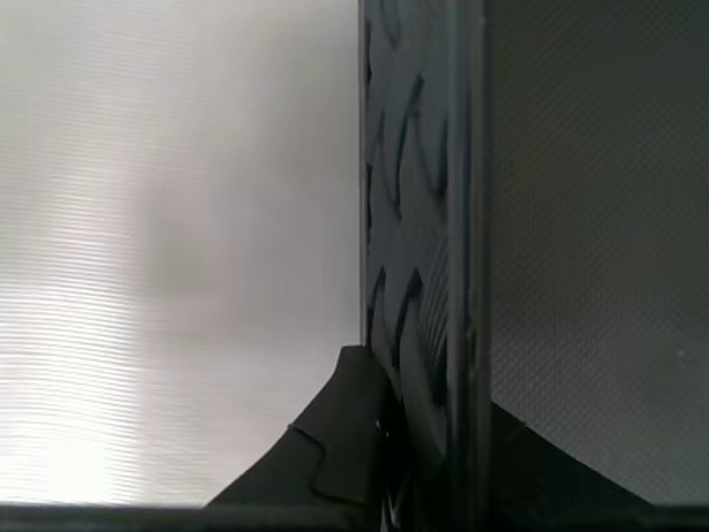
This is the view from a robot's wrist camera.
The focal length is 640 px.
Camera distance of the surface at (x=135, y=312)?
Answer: 12.8 centimeters.
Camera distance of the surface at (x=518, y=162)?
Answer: 13.4 centimeters.
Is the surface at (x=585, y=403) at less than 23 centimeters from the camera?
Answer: Yep.
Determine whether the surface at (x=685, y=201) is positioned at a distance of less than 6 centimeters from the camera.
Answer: Nope.
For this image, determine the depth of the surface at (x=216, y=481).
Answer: 13.2 centimeters.
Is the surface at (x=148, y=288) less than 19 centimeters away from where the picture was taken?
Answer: Yep.
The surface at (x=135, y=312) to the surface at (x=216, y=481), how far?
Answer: 3.9 centimeters.
